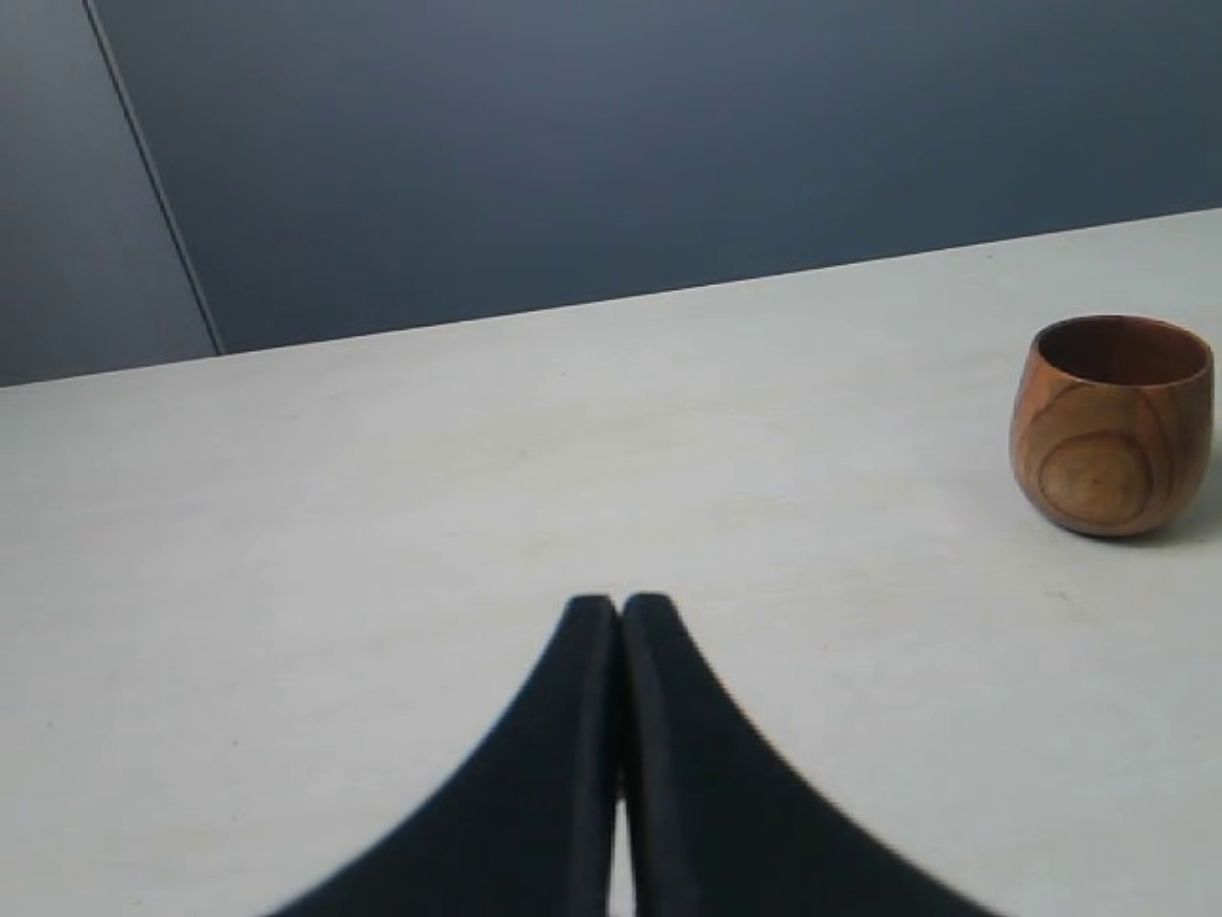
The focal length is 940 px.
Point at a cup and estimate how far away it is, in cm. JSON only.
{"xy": [1114, 425], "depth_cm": 36.4}
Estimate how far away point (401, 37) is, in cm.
82.2
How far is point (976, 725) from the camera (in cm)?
32.7
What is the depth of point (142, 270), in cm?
91.7
